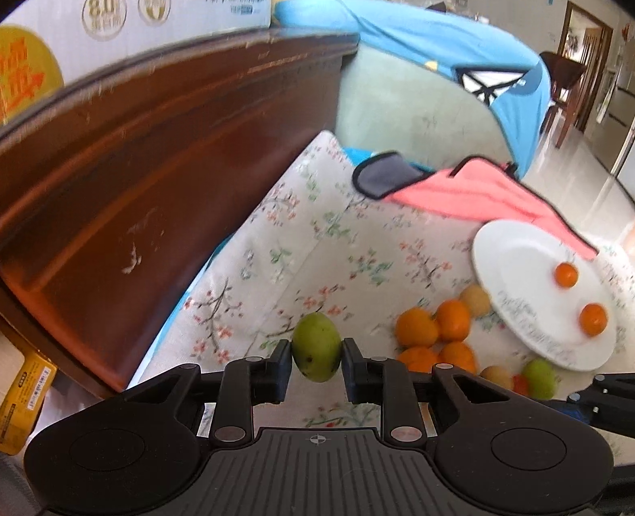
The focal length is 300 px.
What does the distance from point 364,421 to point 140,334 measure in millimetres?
154

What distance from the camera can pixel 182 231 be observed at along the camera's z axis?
7.21 inches

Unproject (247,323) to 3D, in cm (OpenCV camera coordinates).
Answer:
(-5.2, 4.7, 21.3)

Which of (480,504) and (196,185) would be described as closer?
(480,504)

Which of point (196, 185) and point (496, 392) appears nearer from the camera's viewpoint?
point (496, 392)

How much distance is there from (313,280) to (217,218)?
9.1 cm

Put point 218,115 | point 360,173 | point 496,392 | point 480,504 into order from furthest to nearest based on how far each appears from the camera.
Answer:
1. point 360,173
2. point 218,115
3. point 496,392
4. point 480,504

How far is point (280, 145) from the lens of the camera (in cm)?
27.9

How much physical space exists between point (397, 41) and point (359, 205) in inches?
9.86

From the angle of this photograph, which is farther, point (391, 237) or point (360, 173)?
point (360, 173)

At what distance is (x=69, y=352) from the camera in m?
0.118

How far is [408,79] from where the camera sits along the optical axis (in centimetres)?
36.1

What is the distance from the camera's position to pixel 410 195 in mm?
321

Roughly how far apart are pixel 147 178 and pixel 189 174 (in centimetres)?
3.6

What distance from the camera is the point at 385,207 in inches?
13.08

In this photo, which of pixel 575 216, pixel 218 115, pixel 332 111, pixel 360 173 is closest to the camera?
pixel 218 115

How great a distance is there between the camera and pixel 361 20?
1.066ft

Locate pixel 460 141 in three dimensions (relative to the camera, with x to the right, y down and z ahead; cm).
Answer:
(21.0, -17.6, 38.7)

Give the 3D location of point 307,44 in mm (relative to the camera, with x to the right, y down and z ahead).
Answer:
(-9, -186, 215)

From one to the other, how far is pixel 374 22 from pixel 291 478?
0.469 metres

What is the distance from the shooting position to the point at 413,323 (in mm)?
194

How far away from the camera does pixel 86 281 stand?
0.118 metres

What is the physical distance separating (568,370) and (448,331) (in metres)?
0.142
